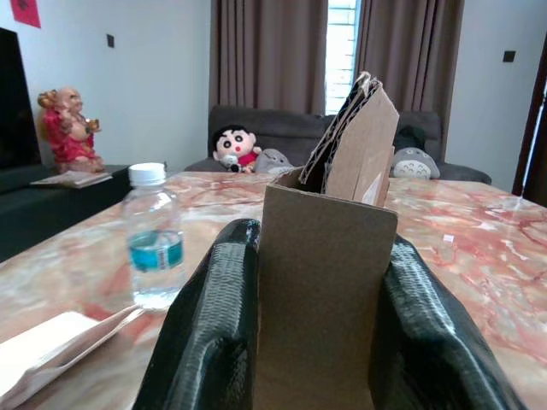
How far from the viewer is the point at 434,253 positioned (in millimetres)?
469

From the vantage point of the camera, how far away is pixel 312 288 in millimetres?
77

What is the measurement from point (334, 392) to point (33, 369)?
8.47 inches

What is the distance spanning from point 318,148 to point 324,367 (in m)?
0.05

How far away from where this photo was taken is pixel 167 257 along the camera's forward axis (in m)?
0.32

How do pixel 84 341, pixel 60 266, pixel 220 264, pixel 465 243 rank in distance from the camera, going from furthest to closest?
pixel 465 243, pixel 60 266, pixel 84 341, pixel 220 264

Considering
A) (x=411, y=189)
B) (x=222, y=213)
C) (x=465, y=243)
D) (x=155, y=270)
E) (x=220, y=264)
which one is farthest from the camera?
(x=411, y=189)

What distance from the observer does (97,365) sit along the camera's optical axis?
26.1cm

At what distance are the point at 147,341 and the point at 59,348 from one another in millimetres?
76

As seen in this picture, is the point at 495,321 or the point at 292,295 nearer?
the point at 292,295

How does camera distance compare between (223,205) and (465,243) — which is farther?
(223,205)

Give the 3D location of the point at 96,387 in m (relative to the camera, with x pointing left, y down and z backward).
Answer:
(0.126, 0.129, -0.241)

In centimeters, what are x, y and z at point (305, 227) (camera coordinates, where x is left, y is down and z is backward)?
(-0.6, 0.5, -7.4)

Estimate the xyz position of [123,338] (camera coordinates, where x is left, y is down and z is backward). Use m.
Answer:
(0.128, 0.114, -0.290)

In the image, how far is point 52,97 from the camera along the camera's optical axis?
1582mm

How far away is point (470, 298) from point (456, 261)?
9.4 cm

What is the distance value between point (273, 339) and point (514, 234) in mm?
601

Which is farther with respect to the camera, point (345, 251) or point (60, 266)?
point (60, 266)

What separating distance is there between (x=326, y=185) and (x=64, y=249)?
48.3cm

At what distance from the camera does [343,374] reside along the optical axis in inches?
3.17

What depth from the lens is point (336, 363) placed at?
8.0cm

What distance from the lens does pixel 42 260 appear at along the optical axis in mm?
433

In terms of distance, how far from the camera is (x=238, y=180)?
0.88 meters
